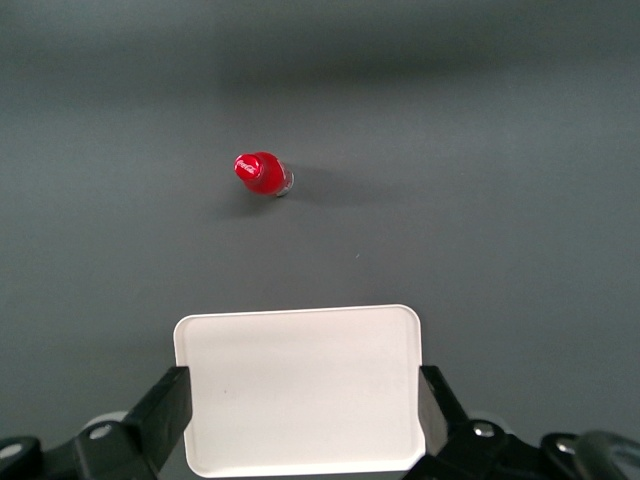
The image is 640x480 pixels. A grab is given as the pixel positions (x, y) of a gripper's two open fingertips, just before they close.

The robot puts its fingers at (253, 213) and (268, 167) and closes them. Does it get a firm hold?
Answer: No

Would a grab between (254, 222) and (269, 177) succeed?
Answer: No

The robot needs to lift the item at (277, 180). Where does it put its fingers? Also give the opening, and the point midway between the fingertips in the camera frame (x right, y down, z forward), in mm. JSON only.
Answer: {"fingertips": [[228, 182], [286, 161]], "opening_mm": 70, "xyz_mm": [-76, -77, 434]}

